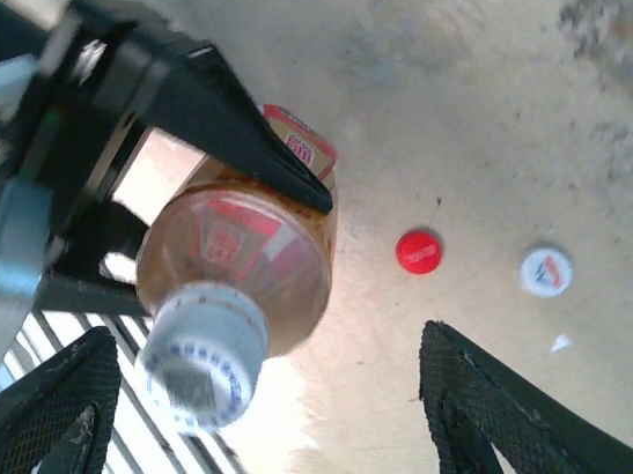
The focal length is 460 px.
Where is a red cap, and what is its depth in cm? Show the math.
Pixel: (418, 249)
Endpoints: (396, 252), (441, 252)
Span in the image = 441 - 396 = 45 px
Real span ≈ 3.0 cm
Distance = focal length * real span / span in the image = 460 * 3.0 / 45 = 30.7 cm
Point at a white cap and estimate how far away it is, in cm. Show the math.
Pixel: (201, 357)
Endpoints: (176, 426), (231, 287)
Span in the image = sqrt((231 - 176)^2 + (426 - 287)^2) = 149 px
Real span ≈ 3.5 cm
Distance = focal length * real span / span in the image = 460 * 3.5 / 149 = 10.8 cm
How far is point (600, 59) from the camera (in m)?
0.314
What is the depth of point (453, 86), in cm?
32.7
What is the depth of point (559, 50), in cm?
31.8
